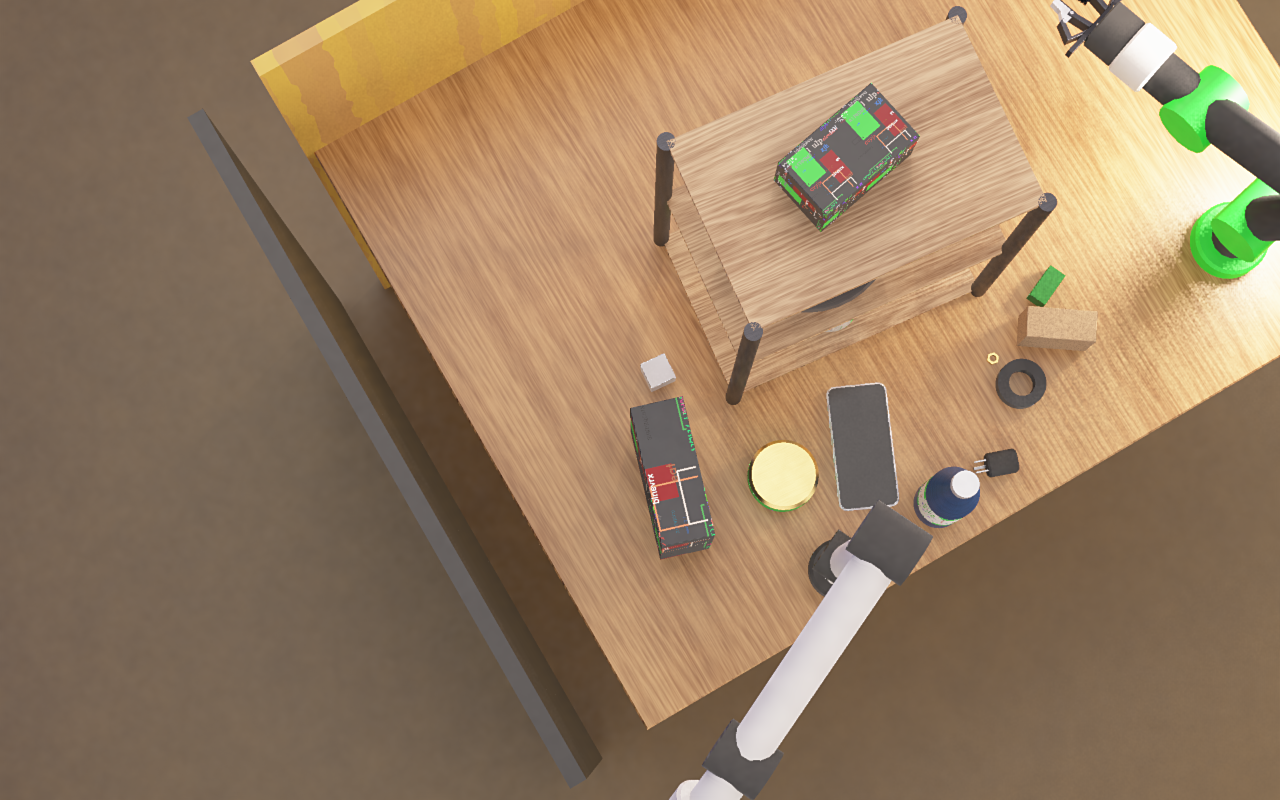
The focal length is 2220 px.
Input: Which of the bottle at 947,497 and the point at 865,626 is at the greater distance from the camera?
Output: The point at 865,626 is further.
Input: Which of the can at 783,475 and the point at 143,765 is at the greater distance from the camera?
Output: The point at 143,765 is further.
Input: Which of the point at 869,251 and the block at 657,372 is at the greater distance from the camera?
Output: The block at 657,372 is further.
Input: Which of the point at 764,201 and the point at 834,336 is at the greater distance from the camera?
Output: The point at 834,336 is further.
Input: Which of the point at 636,421 and the point at 105,216 is at the greater distance from the camera?
Output: The point at 105,216 is further.
Input: Kindly provide the distance between the bottle at 947,497 and the can at 783,475.
Output: About 0.23 m, straight-line.
